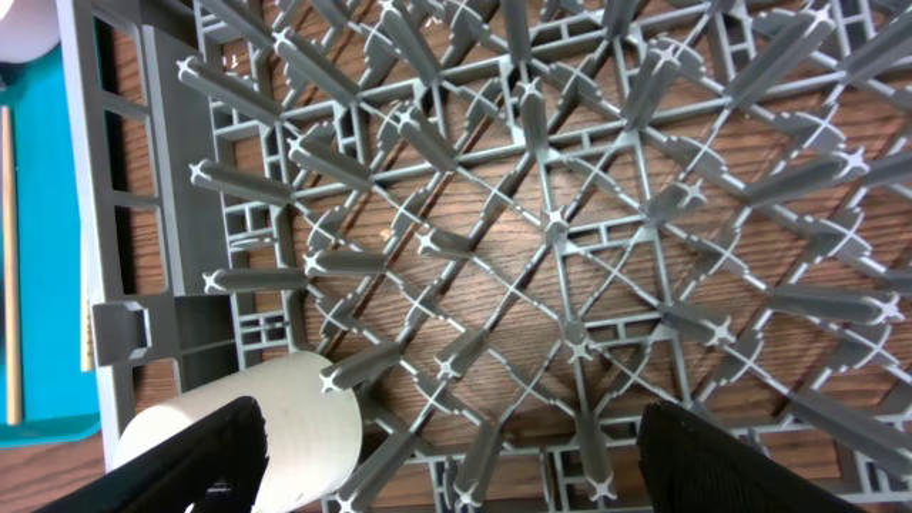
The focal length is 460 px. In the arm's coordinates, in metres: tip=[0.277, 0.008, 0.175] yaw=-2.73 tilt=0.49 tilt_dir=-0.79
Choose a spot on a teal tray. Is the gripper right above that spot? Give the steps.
Teal tray: at (61, 418)
Spot straight below the gripper: (511, 322)
Error right in the picture ~ -0.329 m
Error up in the picture ~ -0.082 m
Picture right, in the arm's axes = (cos(yaw), sin(yaw)) = (cos(-2.73), sin(-2.73)) = (-0.916, -0.400)
Picture up, in the arm's axes = (-sin(yaw), cos(yaw)) = (0.400, -0.916)
Move = error right * picture right + error up * picture up = -0.329 * (-0.916, -0.400) + (-0.082) * (0.400, -0.916) = (0.269, 0.207) m
New position = tip + move = (0.277, 0.008) + (0.269, 0.207) = (0.546, 0.215) m
Distance to move = sqrt(0.269**2 + 0.207**2) = 0.339 m
Lined up (within 0.02 m)? 0.339 >= 0.02, so no
